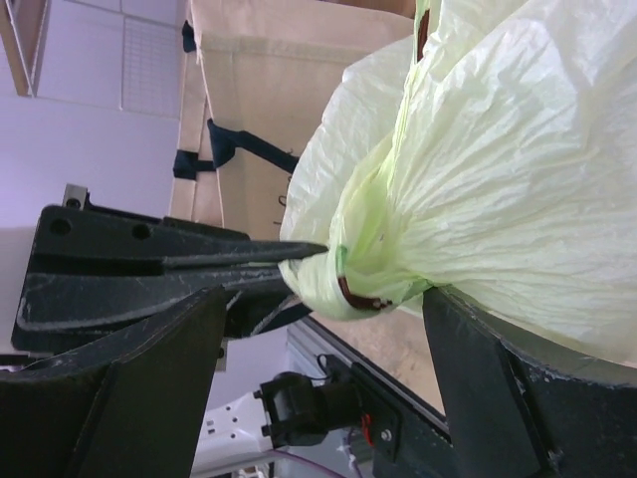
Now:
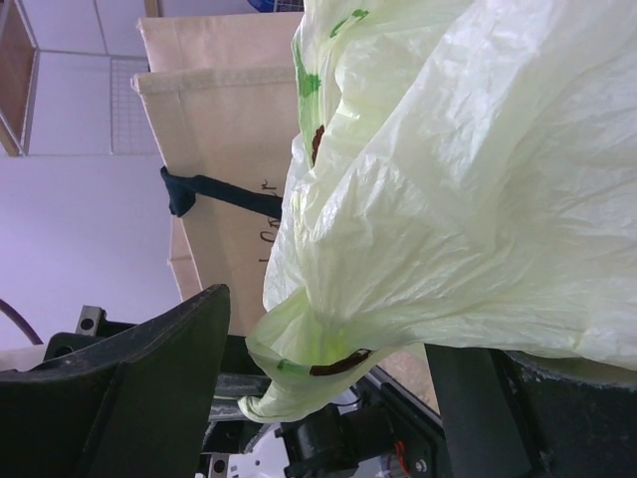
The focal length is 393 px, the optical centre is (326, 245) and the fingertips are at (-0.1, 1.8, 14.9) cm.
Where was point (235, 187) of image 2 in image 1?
[272, 146]
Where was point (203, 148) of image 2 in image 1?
[244, 110]
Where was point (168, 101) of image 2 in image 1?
[222, 60]
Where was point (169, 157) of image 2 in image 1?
[216, 111]
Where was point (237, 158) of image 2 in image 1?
[271, 124]
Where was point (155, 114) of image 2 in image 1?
[209, 70]
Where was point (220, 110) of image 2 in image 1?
[265, 76]
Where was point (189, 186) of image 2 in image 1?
[234, 139]
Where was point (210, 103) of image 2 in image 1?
[258, 68]
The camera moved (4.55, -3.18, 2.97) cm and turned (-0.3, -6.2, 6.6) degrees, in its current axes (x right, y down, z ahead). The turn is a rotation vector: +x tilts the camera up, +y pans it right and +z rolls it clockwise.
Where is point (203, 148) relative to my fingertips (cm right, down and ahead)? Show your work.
In image 1: (244, 110)
Lens distortion: small
Corrected for the turn = (244, 110) rotated by (0.3, 6.2, -6.6) degrees = (273, 118)
Shift in x = 273 - 203 = 70 px
Pixels from centre = 273 - 326 = -53 px
Depth = (focal length * move right - pixels from centre * move ahead) / shift = (393 * 4.55 - (-53) * 2.97) / 70 = (1788.15 - (-157.41)) / 70 = 1945.56 / 70 = 27.8 cm
Right of the camera = (x - centre x) * depth / focal length = (203 - 326) * 27.8 / 393 = -8.7 cm
Down from the camera = (y - centre y) * depth / focal length = (148 - 245) * 27.8 / 393 = -6.9 cm
From the fingertips = (right, down, depth) - fingertips = (-8.7, -6.9, 27.8) - (-0.1, 1.8, 14.9) = (-8.6, -8.7, 12.9) cm
Between the fingers? no
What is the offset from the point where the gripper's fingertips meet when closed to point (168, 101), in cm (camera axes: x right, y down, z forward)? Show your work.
In image 1: (222, 60)
Lens distortion: small
Corrected for the turn = (222, 60) rotated by (0.3, 6.2, -6.6) degrees = (246, 73)
Shift in x = 246 - 168 = 78 px
Pixels from centre = 246 - 326 = -80 px
Depth = (focal length * move right - pixels from centre * move ahead) / shift = (393 * 4.55 - (-80) * 2.97) / 78 = (1788.15 - (-237.6)) / 78 = 2025.75 / 78 = 26.0 cm
Right of the camera = (x - centre x) * depth / focal length = (168 - 326) * 26.0 / 393 = -10.5 cm
Down from the camera = (y - centre y) * depth / focal length = (101 - 245) * 26.0 / 393 = -9.5 cm
From the fingertips = (right, down, depth) - fingertips = (-10.5, -9.5, 26.0) - (-0.1, 1.8, 14.9) = (-10.4, -11.3, 11.1) cm
Between the fingers? no
